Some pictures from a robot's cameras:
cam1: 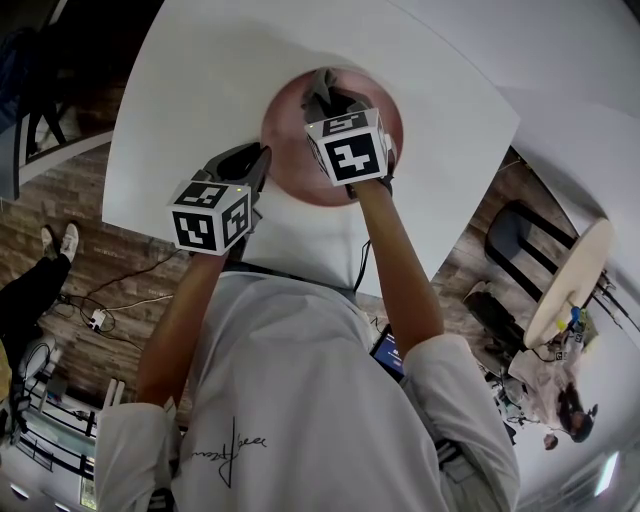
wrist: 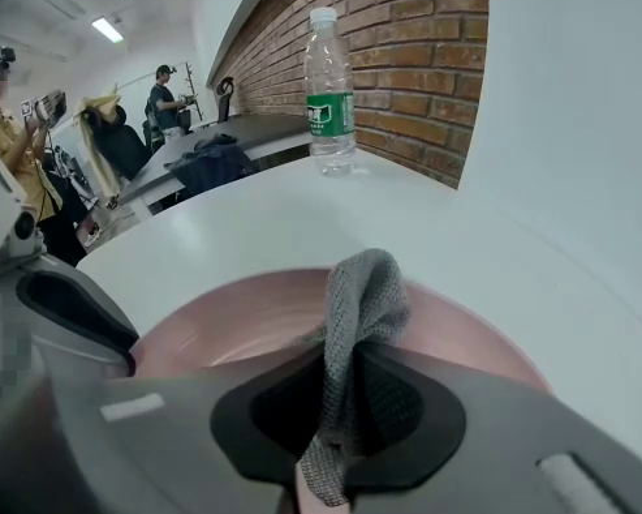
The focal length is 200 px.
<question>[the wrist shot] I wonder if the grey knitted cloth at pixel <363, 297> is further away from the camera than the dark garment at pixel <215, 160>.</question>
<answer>no</answer>
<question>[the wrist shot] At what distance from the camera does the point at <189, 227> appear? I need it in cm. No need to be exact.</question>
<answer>24 cm</answer>
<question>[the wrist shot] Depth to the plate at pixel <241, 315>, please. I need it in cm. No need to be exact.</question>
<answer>13 cm</answer>
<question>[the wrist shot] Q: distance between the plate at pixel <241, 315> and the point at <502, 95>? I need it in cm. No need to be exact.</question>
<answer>31 cm</answer>
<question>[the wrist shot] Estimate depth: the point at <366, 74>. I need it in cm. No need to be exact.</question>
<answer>43 cm</answer>
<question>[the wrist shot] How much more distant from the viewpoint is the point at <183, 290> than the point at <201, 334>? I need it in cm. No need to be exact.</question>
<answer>5 cm</answer>
